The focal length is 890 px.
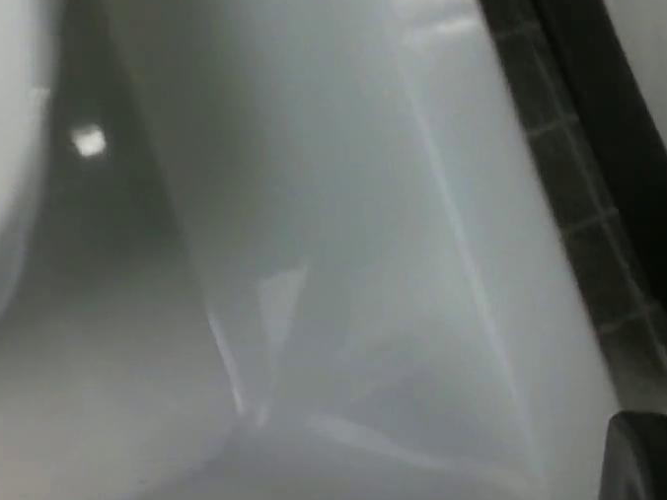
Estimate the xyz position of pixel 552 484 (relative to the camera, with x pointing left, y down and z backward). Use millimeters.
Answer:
(-37, 39, -150)

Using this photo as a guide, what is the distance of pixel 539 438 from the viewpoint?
0.494ft

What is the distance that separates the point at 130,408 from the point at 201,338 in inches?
1.15

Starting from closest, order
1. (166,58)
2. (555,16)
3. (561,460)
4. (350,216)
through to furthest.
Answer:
(561,460) < (350,216) < (166,58) < (555,16)

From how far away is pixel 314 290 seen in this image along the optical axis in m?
0.214

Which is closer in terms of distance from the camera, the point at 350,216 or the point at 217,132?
the point at 350,216

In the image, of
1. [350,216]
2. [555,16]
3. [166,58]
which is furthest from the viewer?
[555,16]

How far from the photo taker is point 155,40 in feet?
0.851

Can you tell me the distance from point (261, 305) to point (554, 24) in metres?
0.143

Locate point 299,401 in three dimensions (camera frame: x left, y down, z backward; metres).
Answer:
(0.009, 0.042, -0.245)

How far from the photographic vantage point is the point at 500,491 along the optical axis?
0.514 feet

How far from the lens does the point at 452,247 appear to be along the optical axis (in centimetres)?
15.3

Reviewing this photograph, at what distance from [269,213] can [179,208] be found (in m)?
0.061

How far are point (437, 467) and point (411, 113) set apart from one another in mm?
71

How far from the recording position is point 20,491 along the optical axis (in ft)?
0.823

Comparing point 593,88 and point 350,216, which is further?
point 593,88

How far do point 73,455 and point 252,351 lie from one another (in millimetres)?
58

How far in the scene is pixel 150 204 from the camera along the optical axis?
0.901 ft

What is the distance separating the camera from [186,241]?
275 mm

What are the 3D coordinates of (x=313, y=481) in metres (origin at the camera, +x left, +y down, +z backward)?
(0.005, 0.062, -0.237)

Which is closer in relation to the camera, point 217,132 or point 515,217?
point 515,217

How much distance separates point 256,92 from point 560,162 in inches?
6.11

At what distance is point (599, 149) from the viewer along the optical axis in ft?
1.008
